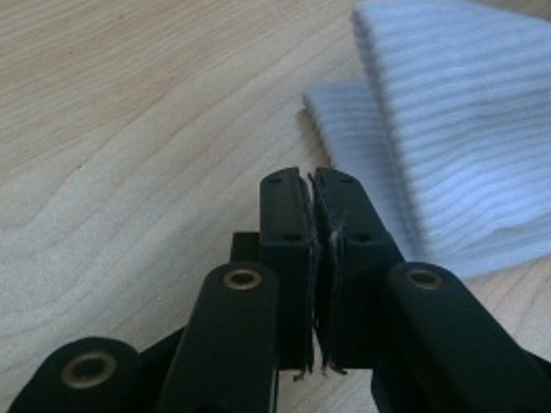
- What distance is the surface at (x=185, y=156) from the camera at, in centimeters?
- 14.3cm
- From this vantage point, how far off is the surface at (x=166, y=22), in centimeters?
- 15.9cm
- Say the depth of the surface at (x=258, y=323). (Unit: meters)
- 0.063m
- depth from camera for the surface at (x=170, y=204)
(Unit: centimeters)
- 13.7cm
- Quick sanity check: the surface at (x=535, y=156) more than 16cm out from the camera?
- no
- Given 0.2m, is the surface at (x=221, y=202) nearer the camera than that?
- yes
